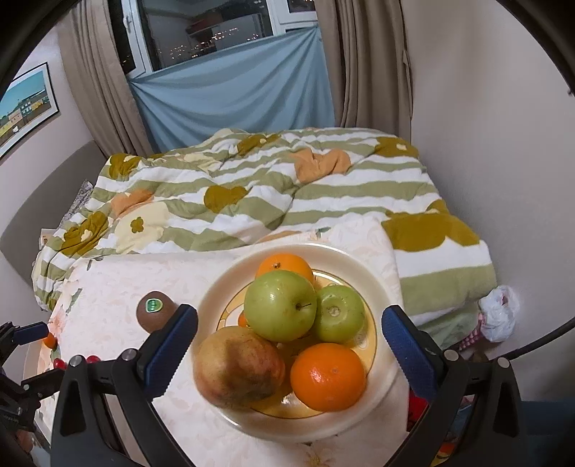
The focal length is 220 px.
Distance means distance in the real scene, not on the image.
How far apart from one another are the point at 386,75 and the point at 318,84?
419 millimetres

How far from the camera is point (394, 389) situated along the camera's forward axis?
0.143 meters

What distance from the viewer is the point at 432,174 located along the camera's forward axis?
2.714 feet

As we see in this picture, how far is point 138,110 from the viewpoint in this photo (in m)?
1.017

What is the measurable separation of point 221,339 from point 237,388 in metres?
0.037

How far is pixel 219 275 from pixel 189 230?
1.581ft

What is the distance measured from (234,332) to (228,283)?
0.305 ft

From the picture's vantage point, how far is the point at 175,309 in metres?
0.224

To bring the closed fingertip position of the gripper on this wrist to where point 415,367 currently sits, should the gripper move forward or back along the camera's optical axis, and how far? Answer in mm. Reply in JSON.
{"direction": "back", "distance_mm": 60}

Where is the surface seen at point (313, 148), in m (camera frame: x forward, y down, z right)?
(0.851, -0.406, 0.104)

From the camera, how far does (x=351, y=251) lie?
260 mm

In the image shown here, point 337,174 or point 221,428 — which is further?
point 337,174

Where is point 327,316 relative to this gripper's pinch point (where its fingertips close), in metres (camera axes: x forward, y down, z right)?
(0.037, 0.019, 0.030)

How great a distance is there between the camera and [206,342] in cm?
14.5

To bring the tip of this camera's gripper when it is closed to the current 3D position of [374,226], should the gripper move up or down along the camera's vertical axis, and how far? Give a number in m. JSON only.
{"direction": "up", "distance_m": 0.062}

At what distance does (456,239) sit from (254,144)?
942mm

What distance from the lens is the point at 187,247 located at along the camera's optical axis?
0.579m

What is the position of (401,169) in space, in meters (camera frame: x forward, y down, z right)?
(0.654, -0.261, 0.391)

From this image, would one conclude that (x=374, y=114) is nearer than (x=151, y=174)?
No

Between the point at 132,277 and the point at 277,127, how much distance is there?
1303mm

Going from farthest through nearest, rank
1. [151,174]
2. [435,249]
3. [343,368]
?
[151,174] > [435,249] > [343,368]

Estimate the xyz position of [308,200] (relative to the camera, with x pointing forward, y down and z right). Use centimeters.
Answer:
(66.1, -13.7, 6.3)

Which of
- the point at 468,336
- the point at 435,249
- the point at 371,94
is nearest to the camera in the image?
the point at 435,249

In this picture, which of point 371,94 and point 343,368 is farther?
point 371,94

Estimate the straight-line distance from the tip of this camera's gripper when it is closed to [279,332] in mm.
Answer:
26

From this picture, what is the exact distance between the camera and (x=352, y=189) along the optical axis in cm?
65.5

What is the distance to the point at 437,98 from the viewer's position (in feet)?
1.969
